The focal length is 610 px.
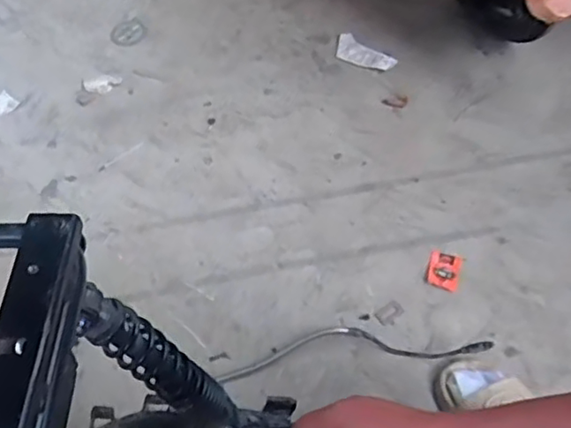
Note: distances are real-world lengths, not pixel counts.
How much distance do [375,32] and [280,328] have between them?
739mm

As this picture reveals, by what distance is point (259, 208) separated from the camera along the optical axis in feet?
3.81

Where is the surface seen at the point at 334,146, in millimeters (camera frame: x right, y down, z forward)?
(98, -136, 1234)

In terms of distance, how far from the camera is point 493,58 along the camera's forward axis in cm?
139.7

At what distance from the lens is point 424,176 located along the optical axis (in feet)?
3.93

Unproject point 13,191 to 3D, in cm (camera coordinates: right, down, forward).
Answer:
(-54.7, -4.6, 118.9)

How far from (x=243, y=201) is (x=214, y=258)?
13.2cm

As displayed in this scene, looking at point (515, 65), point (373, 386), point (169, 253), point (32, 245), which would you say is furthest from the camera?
point (515, 65)

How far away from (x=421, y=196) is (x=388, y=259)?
152 millimetres

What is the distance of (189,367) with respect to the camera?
622mm

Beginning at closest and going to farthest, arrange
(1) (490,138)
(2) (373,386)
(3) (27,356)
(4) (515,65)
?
1. (3) (27,356)
2. (2) (373,386)
3. (1) (490,138)
4. (4) (515,65)

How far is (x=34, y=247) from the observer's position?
0.40 meters

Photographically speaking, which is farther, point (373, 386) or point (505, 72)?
point (505, 72)

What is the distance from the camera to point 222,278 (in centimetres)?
107.5

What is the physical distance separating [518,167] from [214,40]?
700 millimetres

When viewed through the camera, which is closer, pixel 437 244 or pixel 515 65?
pixel 437 244

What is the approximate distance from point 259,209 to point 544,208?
51.5 centimetres

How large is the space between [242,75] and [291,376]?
26.15 inches

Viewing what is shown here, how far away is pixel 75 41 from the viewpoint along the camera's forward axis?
4.545 feet

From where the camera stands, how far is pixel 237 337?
1030mm

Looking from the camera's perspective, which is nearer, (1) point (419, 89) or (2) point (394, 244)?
(2) point (394, 244)

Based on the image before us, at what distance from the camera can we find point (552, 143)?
123.3 centimetres

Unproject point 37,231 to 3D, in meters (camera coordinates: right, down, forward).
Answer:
(-0.170, 0.012, 0.406)
